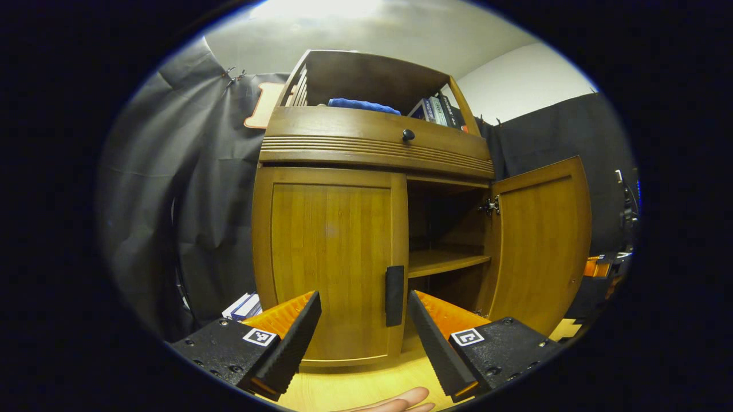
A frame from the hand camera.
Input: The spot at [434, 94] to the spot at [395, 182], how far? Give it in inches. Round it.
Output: 25 inches
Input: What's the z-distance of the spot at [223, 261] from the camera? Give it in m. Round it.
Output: 0.51 metres
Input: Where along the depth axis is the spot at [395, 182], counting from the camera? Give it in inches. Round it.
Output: 13 inches
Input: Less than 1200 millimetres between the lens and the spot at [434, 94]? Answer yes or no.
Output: yes
